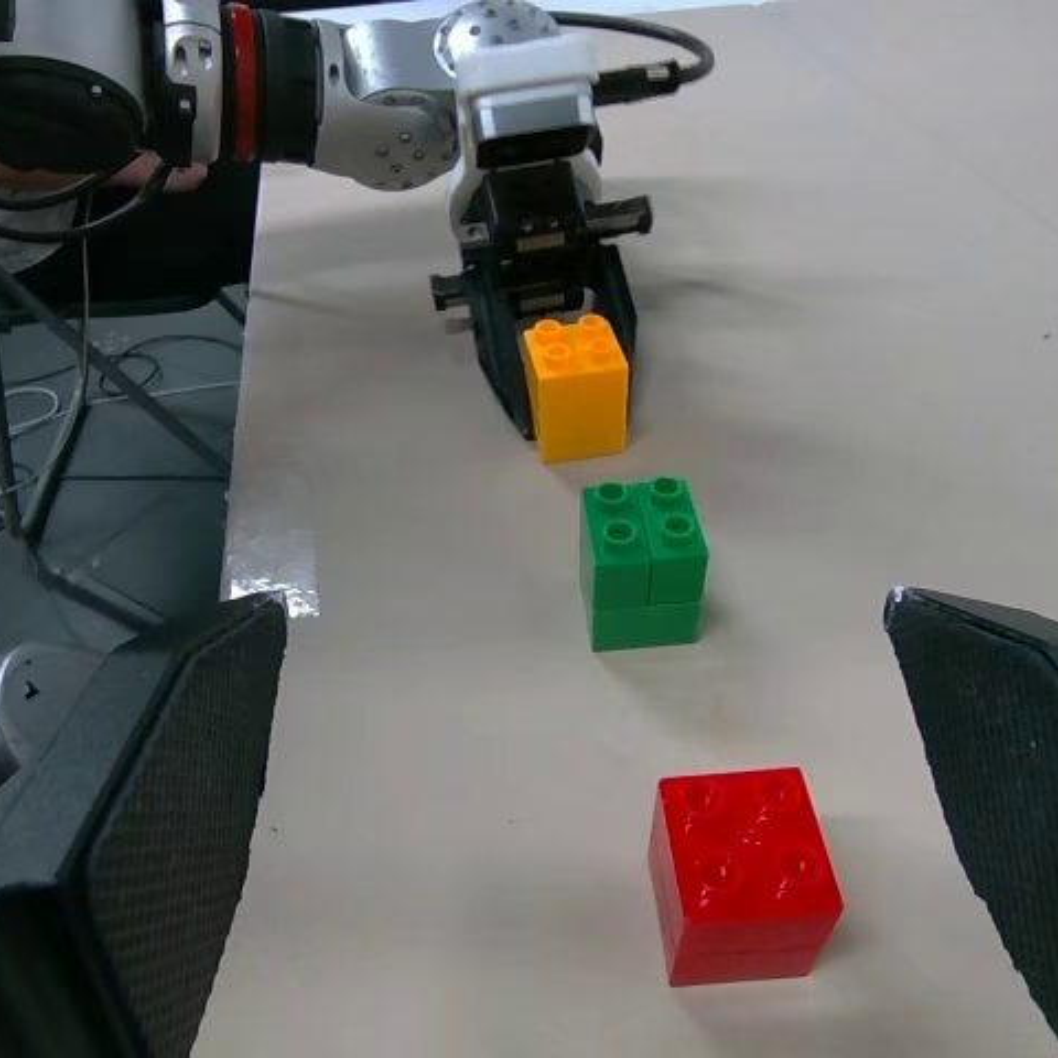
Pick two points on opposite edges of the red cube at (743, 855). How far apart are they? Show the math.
True size ≈ 4.3 cm
Edge pixels: (736, 773), (755, 979)
Size in the image = √((755 − 736)² + (979 − 773)²) = 207 px
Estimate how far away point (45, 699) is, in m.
0.40
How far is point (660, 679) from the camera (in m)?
0.24
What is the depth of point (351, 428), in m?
0.33
